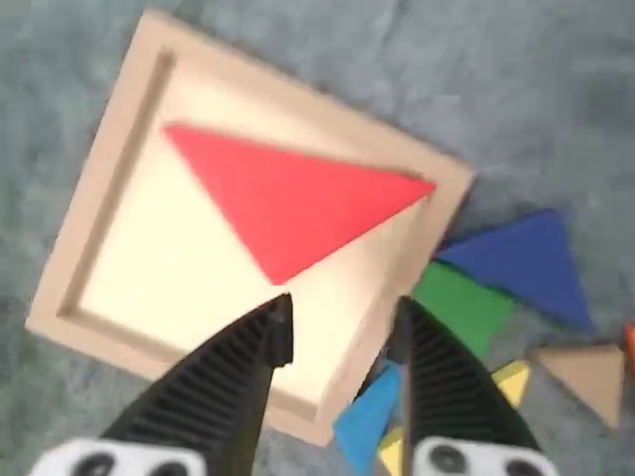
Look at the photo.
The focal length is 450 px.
> Work out how far the wooden tray seen at (297, 101) is from the blue triangle seen at (517, 267). In cm, please.
10 cm
> From the camera, how far is pixel (305, 152) in cm?
16 cm
> So how far away from us is the blue triangle seen at (517, 267) in this picture in cm?
16 cm
> Find the distance between pixel (309, 326) and the camera. In cm, please.
17 cm
> Tell me if the red triangle seen at (287, 204) is beyond 35 cm from the camera.
no
> From the viewpoint of this shot, is the wooden tray seen at (297, 101) under 30 cm away?
yes
> distance camera pixel (47, 360)
In cm, please.
18 cm
